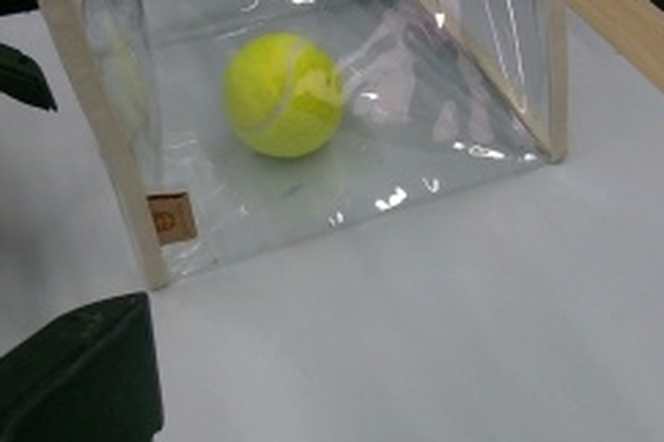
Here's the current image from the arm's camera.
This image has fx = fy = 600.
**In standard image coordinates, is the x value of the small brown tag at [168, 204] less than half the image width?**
yes

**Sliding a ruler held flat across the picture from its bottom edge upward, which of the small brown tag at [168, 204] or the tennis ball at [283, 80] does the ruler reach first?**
the small brown tag

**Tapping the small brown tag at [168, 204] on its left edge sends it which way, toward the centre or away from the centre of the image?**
toward the centre

